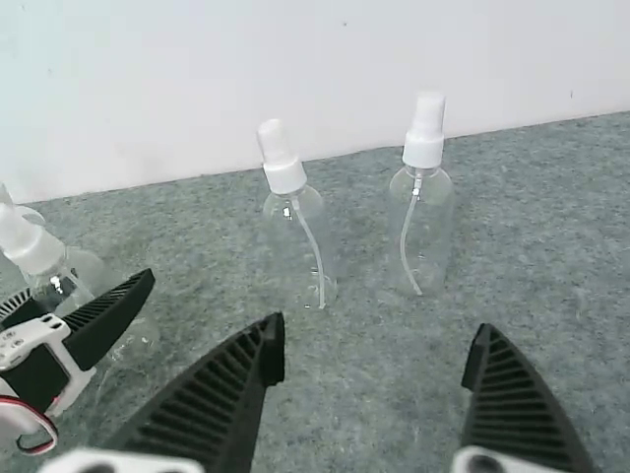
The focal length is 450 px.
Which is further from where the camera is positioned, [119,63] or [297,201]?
[119,63]

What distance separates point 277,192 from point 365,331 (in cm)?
11.5

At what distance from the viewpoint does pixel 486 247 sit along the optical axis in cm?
30.9

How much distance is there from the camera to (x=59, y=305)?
293 millimetres

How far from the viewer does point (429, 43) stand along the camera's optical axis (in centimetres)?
36.8

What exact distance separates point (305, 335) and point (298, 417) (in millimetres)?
51

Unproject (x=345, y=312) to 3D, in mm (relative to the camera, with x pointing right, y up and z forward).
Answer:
(22, -52, 295)

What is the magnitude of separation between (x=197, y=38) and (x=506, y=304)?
0.304 meters

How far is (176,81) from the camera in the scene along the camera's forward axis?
38.3 centimetres

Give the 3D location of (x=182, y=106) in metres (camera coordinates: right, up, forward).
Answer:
(-0.116, 0.114, 0.400)

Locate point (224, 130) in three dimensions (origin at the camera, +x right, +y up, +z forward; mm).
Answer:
(-81, 97, 418)

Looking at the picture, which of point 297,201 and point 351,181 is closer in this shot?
point 297,201

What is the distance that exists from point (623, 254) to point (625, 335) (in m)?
0.061

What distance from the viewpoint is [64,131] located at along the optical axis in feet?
1.352

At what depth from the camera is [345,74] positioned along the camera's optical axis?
38.3cm

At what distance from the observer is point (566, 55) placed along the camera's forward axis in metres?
0.376

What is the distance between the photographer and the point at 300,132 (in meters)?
0.421

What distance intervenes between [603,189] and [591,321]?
119 mm

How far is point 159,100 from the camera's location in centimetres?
39.4

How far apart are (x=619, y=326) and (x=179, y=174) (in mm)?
383

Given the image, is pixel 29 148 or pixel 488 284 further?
pixel 29 148
